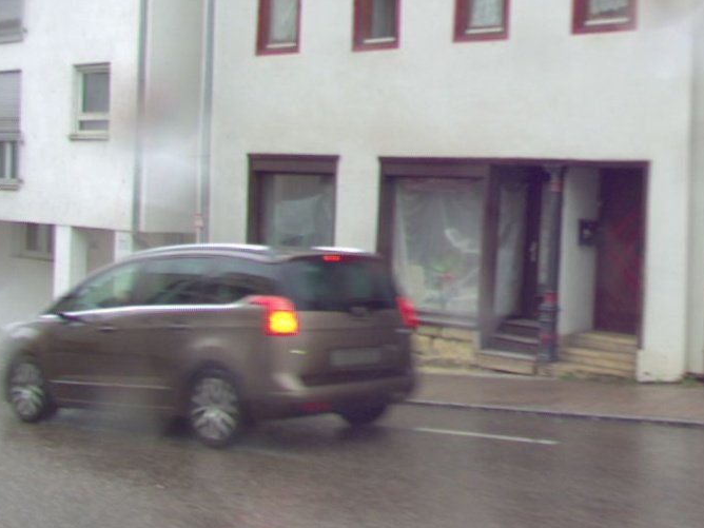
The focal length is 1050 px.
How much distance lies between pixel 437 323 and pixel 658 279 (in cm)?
421

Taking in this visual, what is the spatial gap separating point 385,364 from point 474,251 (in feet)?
20.2

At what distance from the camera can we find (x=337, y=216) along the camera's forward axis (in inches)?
595

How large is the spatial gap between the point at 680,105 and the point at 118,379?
6.43 metres

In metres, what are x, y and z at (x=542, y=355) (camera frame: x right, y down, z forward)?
(2.34, 1.09, 12.72)

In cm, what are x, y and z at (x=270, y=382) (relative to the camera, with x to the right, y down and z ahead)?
(-57, 86, 824)

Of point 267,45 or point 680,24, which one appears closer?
point 680,24

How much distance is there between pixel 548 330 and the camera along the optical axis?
1262cm

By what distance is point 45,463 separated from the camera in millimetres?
20865

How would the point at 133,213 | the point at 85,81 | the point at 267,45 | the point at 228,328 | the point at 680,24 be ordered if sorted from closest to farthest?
1. the point at 228,328
2. the point at 680,24
3. the point at 267,45
4. the point at 133,213
5. the point at 85,81

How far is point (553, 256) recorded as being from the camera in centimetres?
1258

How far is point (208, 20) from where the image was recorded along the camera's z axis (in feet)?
55.9

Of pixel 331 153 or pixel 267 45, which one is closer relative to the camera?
pixel 331 153

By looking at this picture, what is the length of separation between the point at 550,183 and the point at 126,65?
837 centimetres

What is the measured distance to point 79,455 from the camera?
66.6 feet

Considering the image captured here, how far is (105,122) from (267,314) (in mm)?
12024

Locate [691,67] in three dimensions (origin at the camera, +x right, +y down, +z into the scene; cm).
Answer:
(377, -213, 1121)

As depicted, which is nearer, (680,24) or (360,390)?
(360,390)

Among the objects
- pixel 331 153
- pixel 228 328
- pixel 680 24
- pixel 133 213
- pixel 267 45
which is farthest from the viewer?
pixel 133 213

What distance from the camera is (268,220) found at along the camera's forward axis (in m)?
16.7

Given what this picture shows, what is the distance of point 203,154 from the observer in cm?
1920

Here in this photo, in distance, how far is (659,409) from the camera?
32.8 feet

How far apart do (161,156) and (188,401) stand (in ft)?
33.9
